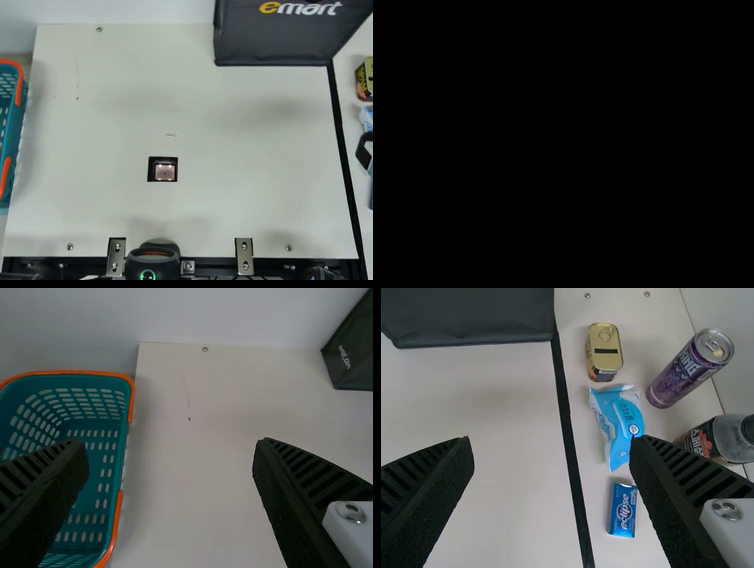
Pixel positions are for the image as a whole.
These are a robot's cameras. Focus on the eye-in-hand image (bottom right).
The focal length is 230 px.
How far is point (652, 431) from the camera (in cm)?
41.6
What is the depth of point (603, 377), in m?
0.415
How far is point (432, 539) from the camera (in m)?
0.077
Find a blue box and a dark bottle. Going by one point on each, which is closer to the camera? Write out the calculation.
Blue box: at (622, 509), depth ≈ 35.2 cm
Dark bottle: at (713, 440), depth ≈ 30.2 cm
Comparison: 30.2 < 35.2
Answer: dark bottle
